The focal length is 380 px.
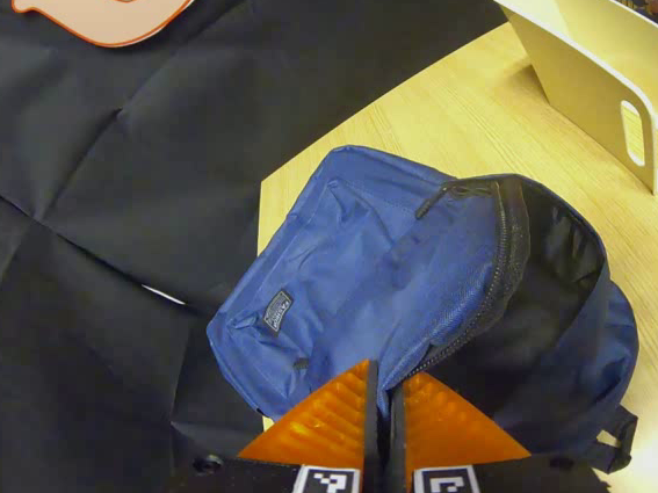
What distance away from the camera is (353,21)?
1.595 ft

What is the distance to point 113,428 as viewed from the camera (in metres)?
0.508

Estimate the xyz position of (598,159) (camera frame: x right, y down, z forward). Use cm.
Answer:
(31.0, -11.0, 33.7)

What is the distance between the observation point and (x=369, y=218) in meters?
0.418

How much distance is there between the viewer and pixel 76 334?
0.547 meters

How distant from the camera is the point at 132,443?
0.521 metres

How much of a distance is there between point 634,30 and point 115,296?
2.951 ft

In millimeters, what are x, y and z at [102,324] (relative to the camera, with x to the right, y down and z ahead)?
(-428, 173, 594)

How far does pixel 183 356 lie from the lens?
687 millimetres

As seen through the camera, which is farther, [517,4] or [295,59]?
[295,59]

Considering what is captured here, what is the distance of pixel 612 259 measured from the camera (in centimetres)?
29.1

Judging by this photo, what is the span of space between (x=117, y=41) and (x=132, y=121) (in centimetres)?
17.2

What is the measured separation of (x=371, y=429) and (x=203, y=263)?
2.397 ft

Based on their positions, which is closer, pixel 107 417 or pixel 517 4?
pixel 517 4

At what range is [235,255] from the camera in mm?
801

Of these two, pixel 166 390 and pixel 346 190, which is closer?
pixel 346 190

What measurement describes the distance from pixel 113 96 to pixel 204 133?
0.197 m
